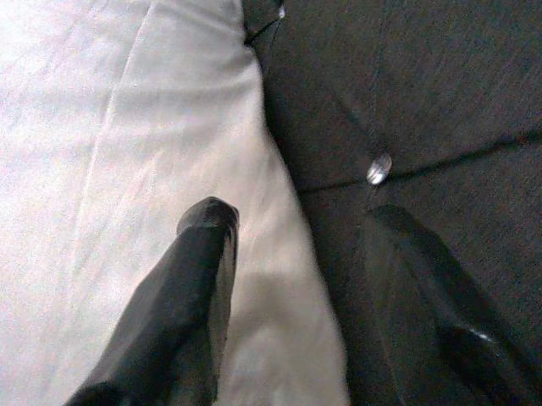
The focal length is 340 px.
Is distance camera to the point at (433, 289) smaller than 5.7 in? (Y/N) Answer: Y
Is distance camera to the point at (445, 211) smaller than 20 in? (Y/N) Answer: Y
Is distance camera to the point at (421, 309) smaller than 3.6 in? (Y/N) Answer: Y
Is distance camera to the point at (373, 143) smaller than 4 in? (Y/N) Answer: N
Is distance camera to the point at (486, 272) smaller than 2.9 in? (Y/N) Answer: N
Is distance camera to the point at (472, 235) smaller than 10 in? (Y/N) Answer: Y
